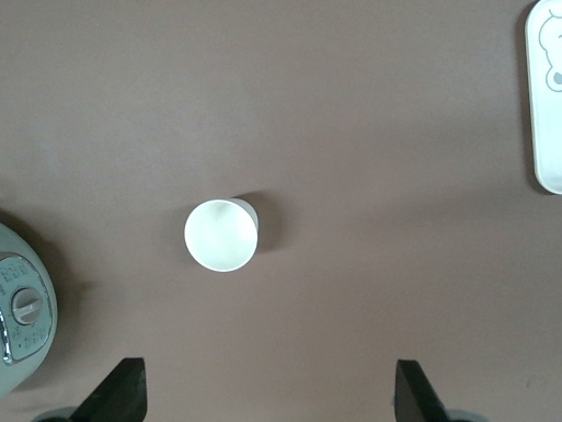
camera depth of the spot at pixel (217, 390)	22.4 inches
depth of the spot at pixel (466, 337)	20.9 inches
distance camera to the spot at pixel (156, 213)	21.0 inches
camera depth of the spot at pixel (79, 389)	22.9 inches
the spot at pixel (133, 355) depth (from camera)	22.4 inches
